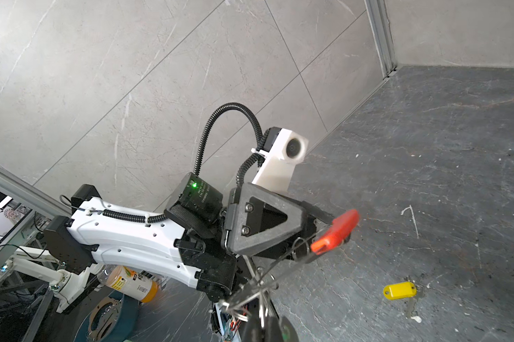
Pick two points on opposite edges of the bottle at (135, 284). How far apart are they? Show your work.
Actual size ~ 17.1 cm
Opposite edges: (102, 269), (155, 294)
Size in pixels = sqrt((155 - 102)**2 + (294 - 269)**2) = 59 px
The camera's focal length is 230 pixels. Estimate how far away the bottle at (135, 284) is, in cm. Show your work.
Distance = focal length * actual size / size in pixels = 230 * 17.1 / 59 = 66.7 cm
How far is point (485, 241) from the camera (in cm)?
35.3
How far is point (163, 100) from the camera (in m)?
0.615
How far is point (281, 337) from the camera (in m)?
0.076
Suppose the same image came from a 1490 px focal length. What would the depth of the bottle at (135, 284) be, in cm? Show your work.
Distance = focal length * actual size / size in pixels = 1490 * 17.1 / 59 = 431.8 cm
